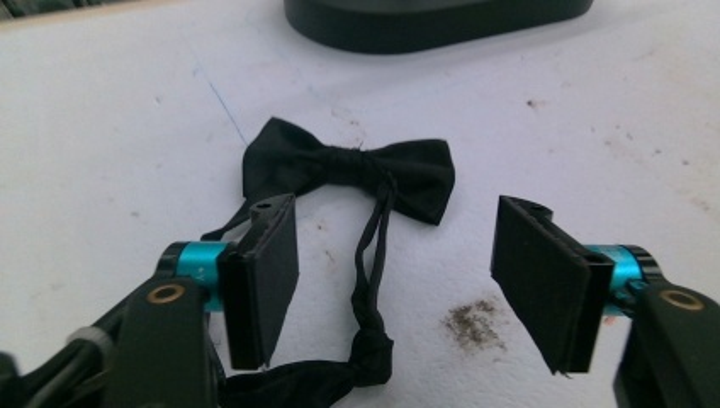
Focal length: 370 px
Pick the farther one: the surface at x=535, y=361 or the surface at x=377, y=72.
the surface at x=377, y=72
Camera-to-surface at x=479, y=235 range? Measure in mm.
167 millimeters
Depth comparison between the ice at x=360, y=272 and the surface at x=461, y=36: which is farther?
I can't see the ice here.
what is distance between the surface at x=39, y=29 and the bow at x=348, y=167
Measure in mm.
264 millimeters
